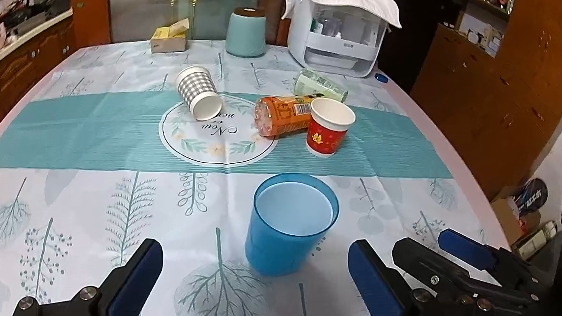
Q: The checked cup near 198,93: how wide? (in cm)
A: ~5.8 cm.
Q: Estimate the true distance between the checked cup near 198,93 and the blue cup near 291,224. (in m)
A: ~0.279 m.
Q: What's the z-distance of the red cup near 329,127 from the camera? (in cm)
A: ~33.9 cm.
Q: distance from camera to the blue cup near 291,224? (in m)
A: ~0.186 m.
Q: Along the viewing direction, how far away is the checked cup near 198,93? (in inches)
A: ~14.8 in.
